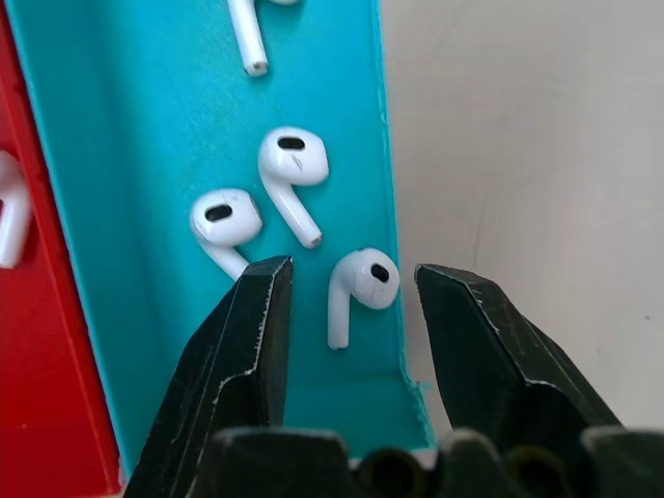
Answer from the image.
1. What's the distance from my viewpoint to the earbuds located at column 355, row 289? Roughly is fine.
111 mm
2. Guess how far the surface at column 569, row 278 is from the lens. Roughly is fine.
119 mm
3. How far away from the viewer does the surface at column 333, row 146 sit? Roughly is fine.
115 mm
